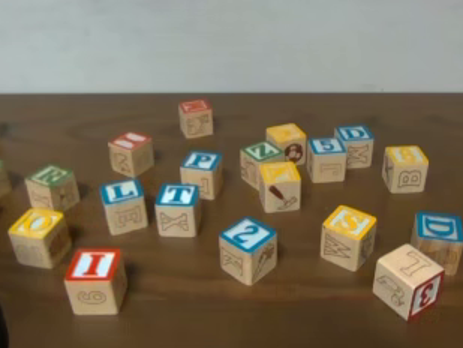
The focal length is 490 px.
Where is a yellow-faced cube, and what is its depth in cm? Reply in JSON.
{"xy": [346, 246], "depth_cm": 34.1}
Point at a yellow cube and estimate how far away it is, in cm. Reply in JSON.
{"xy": [279, 183], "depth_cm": 39.8}
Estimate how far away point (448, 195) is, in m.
0.427
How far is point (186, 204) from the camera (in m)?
0.369
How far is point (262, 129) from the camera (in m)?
0.541
